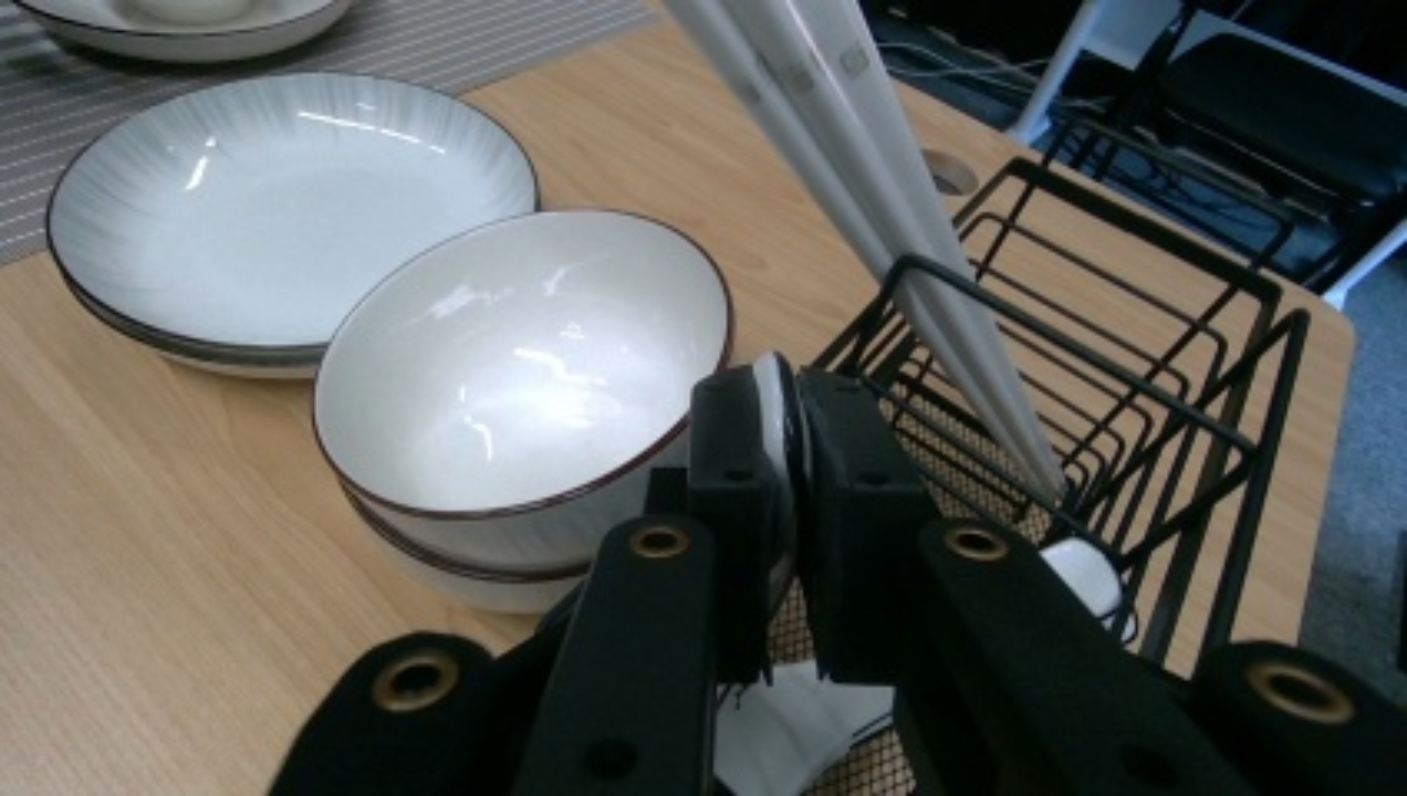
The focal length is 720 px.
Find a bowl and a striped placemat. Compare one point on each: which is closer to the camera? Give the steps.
Bowl: pixel (516, 363), depth ≈ 23.4 cm
Striped placemat: pixel (446, 44), depth ≈ 45.4 cm
Depths: 23.4 < 45.4
Answer: bowl
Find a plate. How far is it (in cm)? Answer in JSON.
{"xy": [137, 41], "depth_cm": 35.7}
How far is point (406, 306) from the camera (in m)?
0.218
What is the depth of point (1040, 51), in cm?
194.4
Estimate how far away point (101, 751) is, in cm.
19.6
